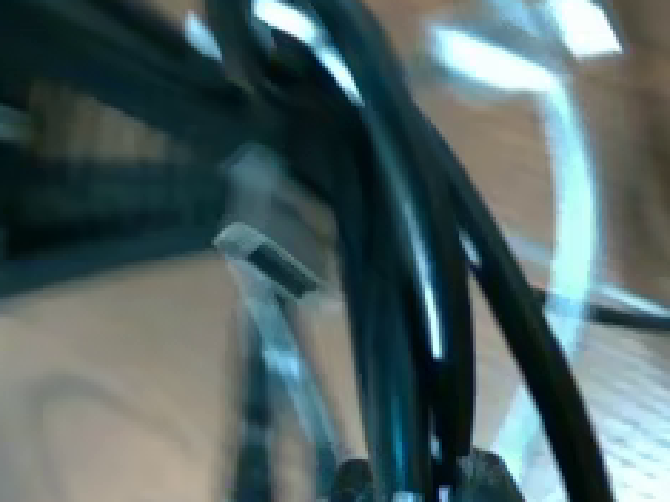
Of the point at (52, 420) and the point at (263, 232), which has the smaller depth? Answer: Comparing the point at (52, 420) and the point at (263, 232), the smaller distance from the camera belongs to the point at (263, 232).
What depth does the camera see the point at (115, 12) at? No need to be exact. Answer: The point at (115, 12) has a depth from the camera of 16 centimetres.
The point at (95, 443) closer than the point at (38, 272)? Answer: no
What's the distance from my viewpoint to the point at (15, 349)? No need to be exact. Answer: The estimated depth of the point at (15, 349) from the camera is 46 centimetres.
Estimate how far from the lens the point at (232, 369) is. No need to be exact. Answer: Along the camera's viewing axis, the point at (232, 369) is 35 centimetres out.
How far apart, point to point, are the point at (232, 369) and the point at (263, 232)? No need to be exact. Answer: distance from the point at (232, 369) to the point at (263, 232) is roughly 19 centimetres
